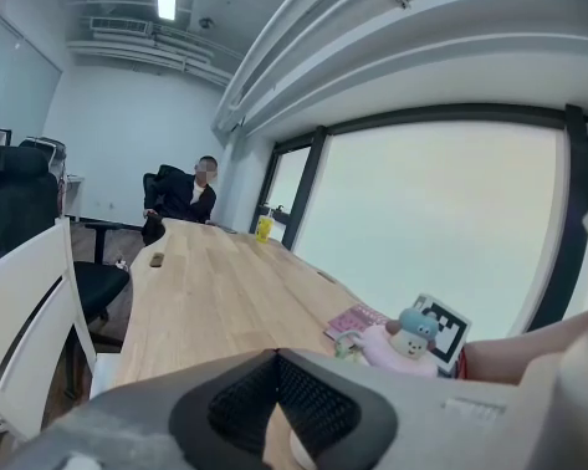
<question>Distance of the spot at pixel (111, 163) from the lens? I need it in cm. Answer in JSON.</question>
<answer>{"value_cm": 204.4}</answer>
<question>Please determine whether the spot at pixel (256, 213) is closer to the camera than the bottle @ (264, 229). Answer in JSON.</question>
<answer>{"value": false}</answer>
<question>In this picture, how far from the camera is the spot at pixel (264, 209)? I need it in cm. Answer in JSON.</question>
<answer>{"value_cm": 230.7}</answer>
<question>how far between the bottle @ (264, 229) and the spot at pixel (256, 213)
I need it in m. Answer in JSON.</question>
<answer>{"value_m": 1.347}</answer>
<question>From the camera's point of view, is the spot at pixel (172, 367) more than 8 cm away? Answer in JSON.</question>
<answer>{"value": true}</answer>
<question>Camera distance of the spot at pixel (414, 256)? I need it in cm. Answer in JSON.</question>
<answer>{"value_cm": 87.4}</answer>
